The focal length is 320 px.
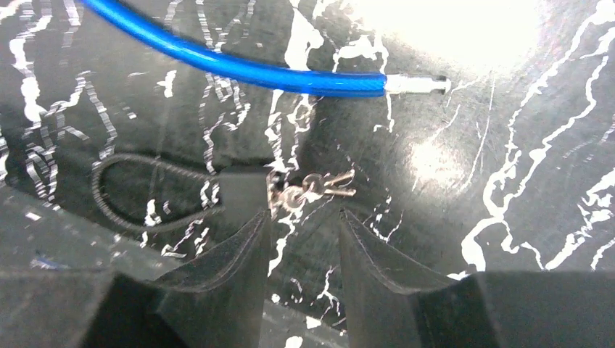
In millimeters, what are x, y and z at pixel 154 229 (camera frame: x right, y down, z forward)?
(-115, 39, 235)

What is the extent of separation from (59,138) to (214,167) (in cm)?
11.6

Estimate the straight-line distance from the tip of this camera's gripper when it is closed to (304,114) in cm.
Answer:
6.5

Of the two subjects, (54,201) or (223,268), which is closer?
(223,268)

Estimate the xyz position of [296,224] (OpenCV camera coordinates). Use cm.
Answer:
(-0.8, 3.2, 21.3)

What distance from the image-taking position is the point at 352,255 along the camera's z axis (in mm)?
97

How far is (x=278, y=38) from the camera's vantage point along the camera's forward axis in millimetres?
169

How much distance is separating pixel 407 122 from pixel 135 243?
0.221 metres

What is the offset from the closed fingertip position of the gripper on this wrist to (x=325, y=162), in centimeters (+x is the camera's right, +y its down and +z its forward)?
(1.3, -2.8, 4.3)

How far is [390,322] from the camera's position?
0.183 feet

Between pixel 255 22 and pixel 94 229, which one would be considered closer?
pixel 255 22

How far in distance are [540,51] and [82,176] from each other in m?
0.295

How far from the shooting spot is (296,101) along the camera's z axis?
18.0cm

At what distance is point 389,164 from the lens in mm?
186

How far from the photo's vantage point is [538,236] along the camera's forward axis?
0.616 ft

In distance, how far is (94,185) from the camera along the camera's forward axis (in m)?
0.229

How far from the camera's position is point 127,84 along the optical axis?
7.63 inches

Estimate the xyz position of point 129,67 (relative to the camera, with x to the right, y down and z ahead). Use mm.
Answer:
(-108, -66, 189)

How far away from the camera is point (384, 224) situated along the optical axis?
20.2 cm

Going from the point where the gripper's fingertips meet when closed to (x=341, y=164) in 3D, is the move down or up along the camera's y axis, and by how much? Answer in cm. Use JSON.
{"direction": "up", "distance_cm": 2.7}

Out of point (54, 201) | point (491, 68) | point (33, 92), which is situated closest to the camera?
point (491, 68)

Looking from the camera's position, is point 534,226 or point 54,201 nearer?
point 534,226

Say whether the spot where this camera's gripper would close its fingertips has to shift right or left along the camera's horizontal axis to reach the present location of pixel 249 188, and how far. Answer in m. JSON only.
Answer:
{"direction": "left", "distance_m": 0.034}

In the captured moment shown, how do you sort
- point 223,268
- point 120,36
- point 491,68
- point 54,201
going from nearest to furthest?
point 223,268, point 491,68, point 120,36, point 54,201

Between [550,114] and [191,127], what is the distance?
202 millimetres

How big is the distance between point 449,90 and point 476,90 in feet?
0.045

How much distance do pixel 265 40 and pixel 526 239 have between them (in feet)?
0.635
